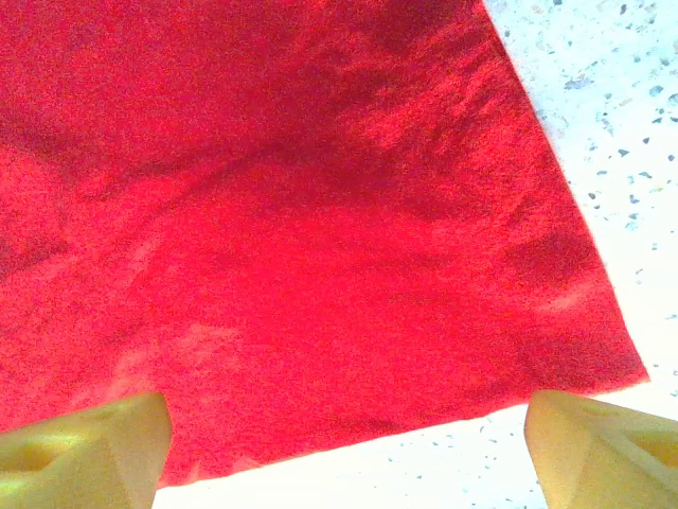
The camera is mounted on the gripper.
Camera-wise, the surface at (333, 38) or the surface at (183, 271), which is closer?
Going with the surface at (333, 38).

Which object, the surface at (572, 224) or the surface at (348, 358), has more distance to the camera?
That's the surface at (348, 358).

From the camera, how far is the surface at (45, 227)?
Around 20.4 centimeters.

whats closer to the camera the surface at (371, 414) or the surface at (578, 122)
The surface at (578, 122) is the nearer one.

